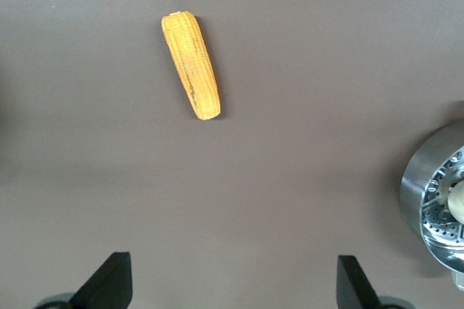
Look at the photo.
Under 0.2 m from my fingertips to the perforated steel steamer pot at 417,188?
no
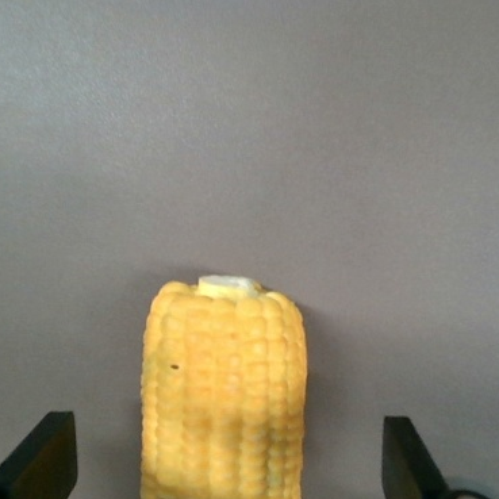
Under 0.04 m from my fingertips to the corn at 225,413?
yes
